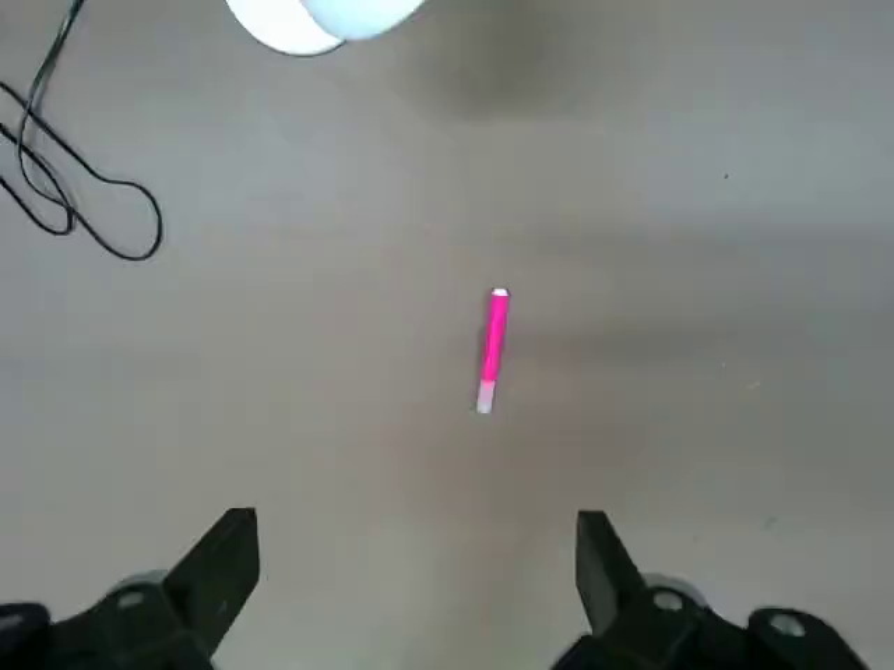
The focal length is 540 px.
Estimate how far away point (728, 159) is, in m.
0.53
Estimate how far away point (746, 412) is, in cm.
59.1
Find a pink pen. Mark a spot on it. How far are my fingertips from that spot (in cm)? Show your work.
Where the fingertips would meet: at (420, 518), depth: about 15.6 cm
Pink pen: at (493, 349), depth: about 56.5 cm
Ahead = object depth - fingertip depth = 56.5 - 15.6 = 40.9 cm
Right of the fingertips: about 5.4 cm
Down from the fingertips: about -4.3 cm
Straight-line distance = sqrt(ahead^2 + right^2 + down^2) = sqrt(40.9^2 + 5.4^2 + (-4.3)^2) = 41.5 cm
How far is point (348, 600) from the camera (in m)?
0.65
